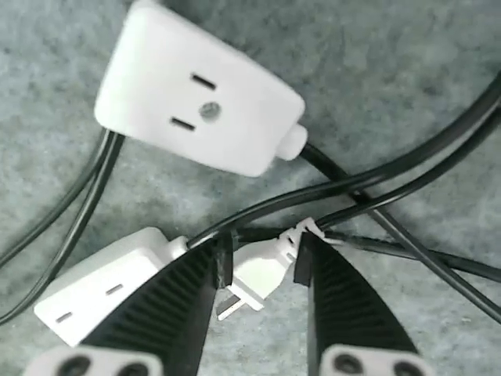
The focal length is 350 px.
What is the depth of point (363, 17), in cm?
9.8
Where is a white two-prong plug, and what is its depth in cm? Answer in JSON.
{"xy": [261, 262], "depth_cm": 12.9}
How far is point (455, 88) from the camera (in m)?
0.10
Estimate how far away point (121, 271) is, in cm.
12.4
